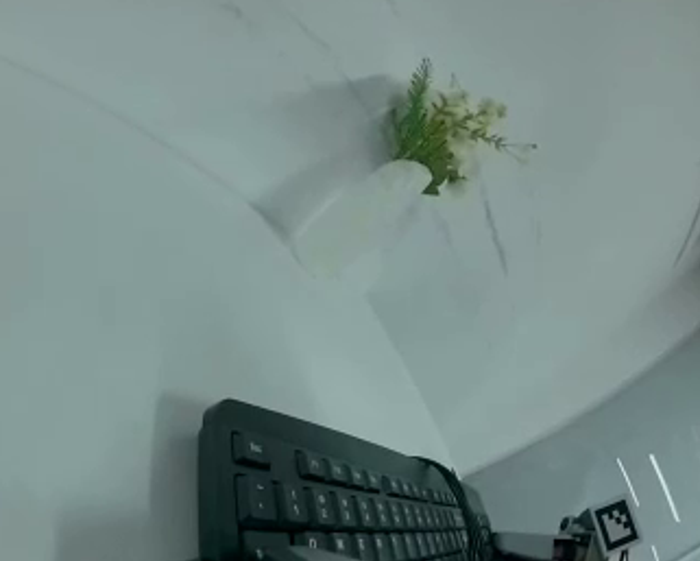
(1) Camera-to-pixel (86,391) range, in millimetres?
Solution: 94mm
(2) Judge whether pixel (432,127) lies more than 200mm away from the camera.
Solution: Yes
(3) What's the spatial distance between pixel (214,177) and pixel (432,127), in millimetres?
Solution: 266mm
